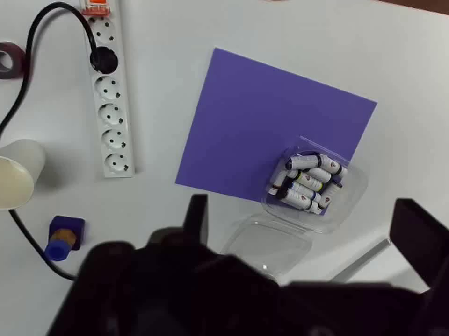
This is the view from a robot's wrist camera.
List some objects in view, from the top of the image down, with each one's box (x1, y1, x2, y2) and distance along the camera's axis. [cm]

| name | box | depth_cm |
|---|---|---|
| white power strip | [80, 0, 135, 177] | 53.8 |
| black power plug | [90, 47, 118, 74] | 51.0 |
| purple paper sheet | [176, 49, 377, 201] | 61.6 |
| clear plastic container | [222, 137, 368, 279] | 75.0 |
| small white bottle | [285, 154, 321, 170] | 62.2 |
| small white bottle | [319, 154, 341, 175] | 66.7 |
| small white bottle | [303, 168, 332, 183] | 67.0 |
| small white bottle | [272, 170, 290, 188] | 65.7 |
| small white bottle | [319, 181, 342, 210] | 69.2 |
| small white bottle | [275, 188, 313, 210] | 65.4 |
| blue plastic object | [44, 239, 72, 261] | 59.1 |

